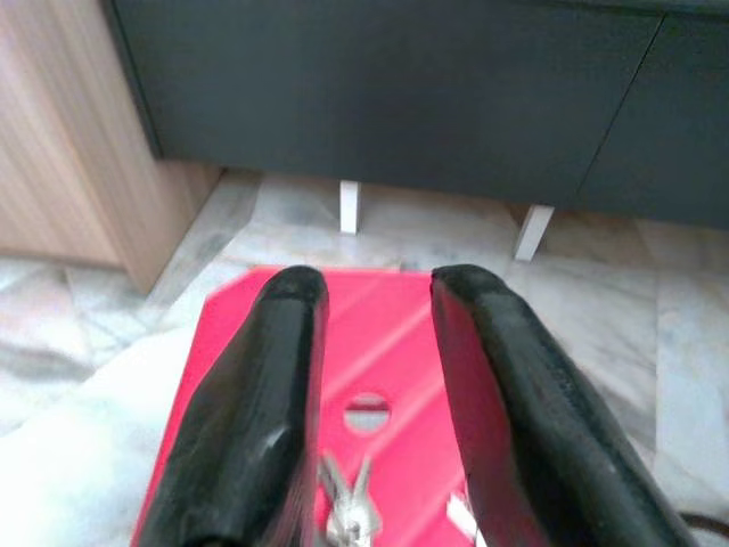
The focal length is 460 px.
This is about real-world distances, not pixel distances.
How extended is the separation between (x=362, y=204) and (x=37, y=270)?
0.720 metres

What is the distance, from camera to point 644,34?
59.1cm

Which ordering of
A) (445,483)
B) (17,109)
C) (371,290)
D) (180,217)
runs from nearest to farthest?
(445,483) < (371,290) < (17,109) < (180,217)

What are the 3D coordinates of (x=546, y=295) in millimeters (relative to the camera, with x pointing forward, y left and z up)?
(954, -384, -60)

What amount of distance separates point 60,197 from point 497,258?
844 millimetres

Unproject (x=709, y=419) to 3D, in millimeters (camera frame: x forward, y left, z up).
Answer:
(786, -600, -265)

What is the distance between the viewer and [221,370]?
0.208ft

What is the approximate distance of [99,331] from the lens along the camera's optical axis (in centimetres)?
86.0

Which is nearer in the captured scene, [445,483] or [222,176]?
[445,483]

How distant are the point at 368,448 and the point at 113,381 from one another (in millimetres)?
675

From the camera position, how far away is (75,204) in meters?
0.753

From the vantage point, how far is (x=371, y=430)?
0.292m

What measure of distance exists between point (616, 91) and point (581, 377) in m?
0.725

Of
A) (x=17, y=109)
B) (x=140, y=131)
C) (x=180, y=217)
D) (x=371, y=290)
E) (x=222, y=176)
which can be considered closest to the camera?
(x=371, y=290)

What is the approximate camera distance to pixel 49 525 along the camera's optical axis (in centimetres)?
64.1

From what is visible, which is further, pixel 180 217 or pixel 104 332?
pixel 180 217

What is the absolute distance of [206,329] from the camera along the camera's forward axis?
352mm

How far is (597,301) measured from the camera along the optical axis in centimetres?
95.0

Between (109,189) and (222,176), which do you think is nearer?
(109,189)

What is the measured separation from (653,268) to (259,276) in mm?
971

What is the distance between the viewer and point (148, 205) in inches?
34.40

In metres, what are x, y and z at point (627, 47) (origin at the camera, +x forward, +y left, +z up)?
(0.606, -0.352, 0.291)

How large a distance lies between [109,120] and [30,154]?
0.124 meters
